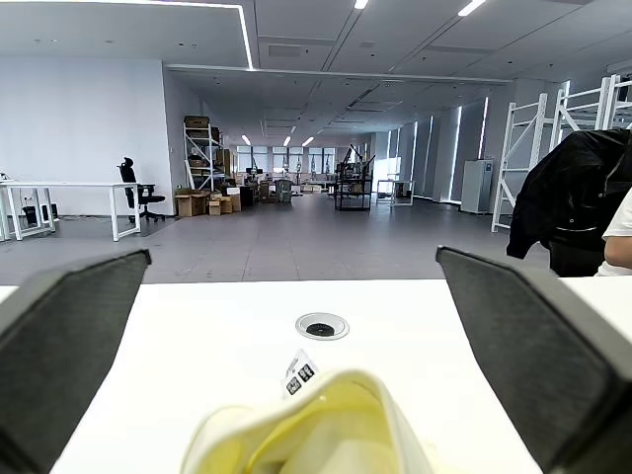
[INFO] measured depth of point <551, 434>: 0.054 m.
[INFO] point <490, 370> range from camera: 0.071 m.
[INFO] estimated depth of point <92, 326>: 0.071 m.
